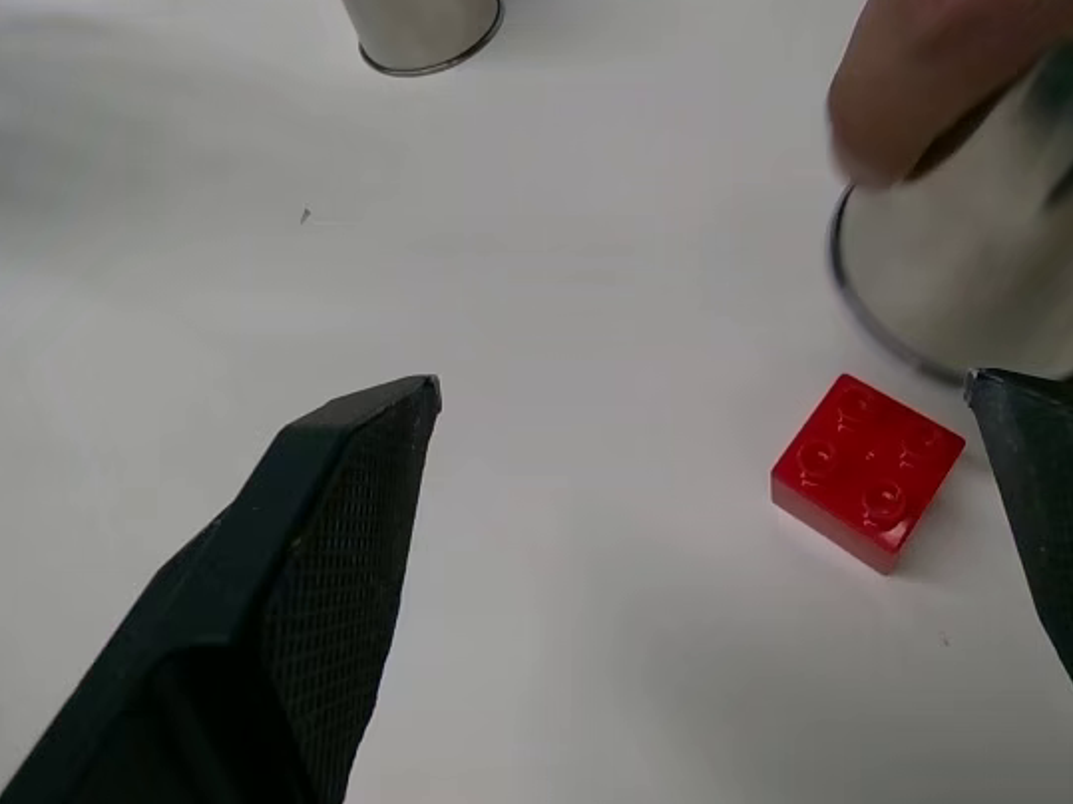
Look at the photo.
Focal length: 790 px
To be placed on the small red block at x=868, y=470, does the cup have to go down or up in the frame?
(a) up
(b) down
b

With the gripper fingers opening to 20 mm, is the small red block at x=868, y=470 too wide to fit between them?
(a) No
(b) Yes
b

